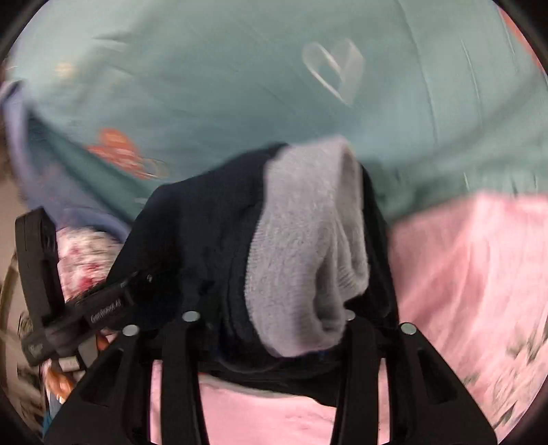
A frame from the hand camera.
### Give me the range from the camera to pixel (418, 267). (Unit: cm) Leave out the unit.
15.8

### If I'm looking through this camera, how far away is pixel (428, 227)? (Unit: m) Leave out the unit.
0.157

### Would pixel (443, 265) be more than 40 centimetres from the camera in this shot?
No

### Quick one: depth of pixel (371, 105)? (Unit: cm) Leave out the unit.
14.5

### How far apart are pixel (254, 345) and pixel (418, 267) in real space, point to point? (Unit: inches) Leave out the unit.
6.5

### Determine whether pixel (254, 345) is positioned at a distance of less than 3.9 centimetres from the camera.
No

